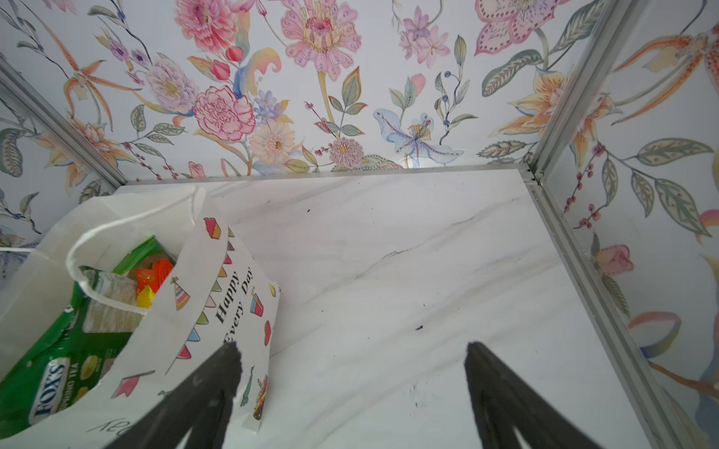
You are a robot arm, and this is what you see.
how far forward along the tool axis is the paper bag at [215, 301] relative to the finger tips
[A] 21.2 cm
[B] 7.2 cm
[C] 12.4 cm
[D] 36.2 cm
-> C
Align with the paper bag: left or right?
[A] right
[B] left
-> B
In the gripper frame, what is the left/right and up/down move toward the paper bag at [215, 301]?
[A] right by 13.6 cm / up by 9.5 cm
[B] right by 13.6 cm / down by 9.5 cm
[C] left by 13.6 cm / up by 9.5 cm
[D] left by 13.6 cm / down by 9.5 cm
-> D
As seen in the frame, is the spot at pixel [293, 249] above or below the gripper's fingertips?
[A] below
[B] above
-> B
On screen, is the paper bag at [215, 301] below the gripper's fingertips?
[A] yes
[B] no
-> B
